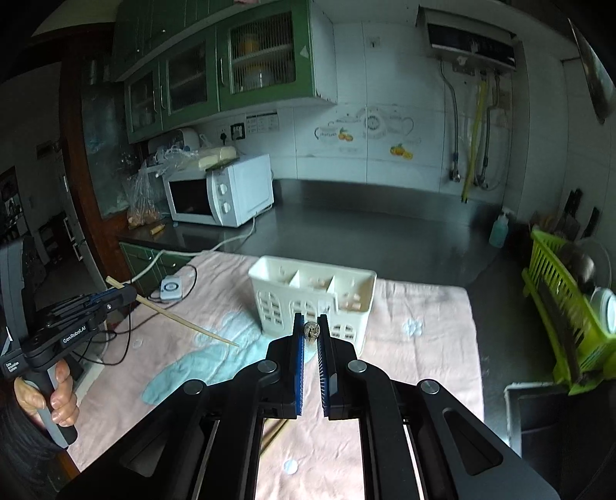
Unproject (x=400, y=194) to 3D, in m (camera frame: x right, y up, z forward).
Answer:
(0.408, 0.294, 0.950)

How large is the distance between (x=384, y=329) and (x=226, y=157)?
100.2cm

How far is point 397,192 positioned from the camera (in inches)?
37.43

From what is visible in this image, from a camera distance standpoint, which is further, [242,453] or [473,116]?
[473,116]

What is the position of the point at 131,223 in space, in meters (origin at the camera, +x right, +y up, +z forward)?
(-0.956, 0.210, 1.019)

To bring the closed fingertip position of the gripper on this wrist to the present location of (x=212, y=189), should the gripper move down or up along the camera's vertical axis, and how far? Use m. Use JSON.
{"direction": "up", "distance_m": 0.312}

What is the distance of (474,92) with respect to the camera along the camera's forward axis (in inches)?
23.25

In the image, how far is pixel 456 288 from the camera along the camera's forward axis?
1.692 feet

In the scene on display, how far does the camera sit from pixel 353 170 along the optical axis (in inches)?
38.94

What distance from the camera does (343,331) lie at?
361mm

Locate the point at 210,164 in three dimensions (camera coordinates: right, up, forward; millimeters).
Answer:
(-424, 426, 909)

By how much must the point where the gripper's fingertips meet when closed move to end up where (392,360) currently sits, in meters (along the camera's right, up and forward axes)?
(0.148, -0.138, 0.244)

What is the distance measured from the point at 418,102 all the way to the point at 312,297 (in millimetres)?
914

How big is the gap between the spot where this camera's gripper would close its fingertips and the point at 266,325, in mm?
318

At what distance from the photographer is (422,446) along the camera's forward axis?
45 millimetres

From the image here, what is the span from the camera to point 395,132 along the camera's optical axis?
0.83m

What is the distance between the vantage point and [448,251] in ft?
2.32

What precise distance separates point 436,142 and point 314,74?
1.862ft

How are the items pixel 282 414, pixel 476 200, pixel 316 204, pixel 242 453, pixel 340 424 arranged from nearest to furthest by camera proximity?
pixel 242 453
pixel 282 414
pixel 340 424
pixel 476 200
pixel 316 204

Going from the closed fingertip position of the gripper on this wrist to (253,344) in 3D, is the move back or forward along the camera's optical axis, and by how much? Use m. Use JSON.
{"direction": "forward", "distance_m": 0.293}

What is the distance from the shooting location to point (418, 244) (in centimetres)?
75.5

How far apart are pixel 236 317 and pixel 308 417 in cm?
26.8

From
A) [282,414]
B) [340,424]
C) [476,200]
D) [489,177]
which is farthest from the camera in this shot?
[476,200]

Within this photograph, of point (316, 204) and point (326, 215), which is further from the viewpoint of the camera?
point (316, 204)

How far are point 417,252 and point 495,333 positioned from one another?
37.3 cm

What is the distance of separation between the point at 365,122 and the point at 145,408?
115.0 cm

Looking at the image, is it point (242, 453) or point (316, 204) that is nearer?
point (242, 453)
